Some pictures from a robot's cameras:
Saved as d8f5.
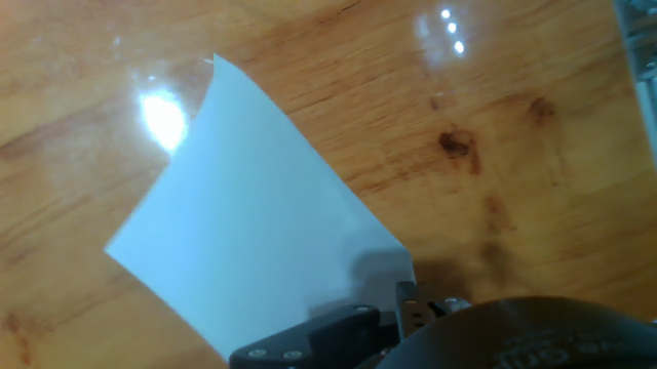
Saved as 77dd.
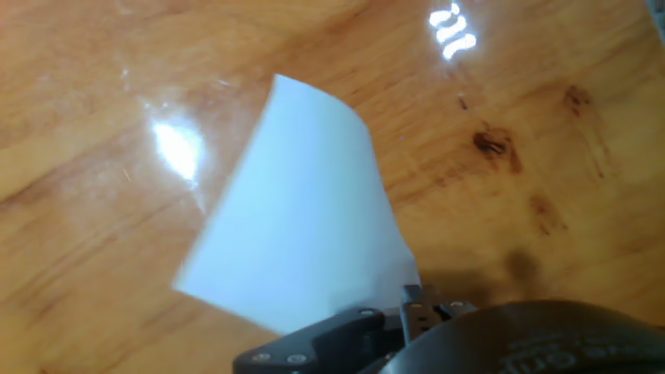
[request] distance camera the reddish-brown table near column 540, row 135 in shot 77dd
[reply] 469 mm.
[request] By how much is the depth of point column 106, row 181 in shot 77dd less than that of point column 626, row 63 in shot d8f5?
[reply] 109 mm.
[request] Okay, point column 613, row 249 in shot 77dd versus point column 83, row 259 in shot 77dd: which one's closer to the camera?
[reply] Point column 83, row 259 in shot 77dd.
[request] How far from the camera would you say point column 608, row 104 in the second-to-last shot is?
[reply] 514 mm.
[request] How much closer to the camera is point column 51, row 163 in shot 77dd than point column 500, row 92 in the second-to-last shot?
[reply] 89 mm.
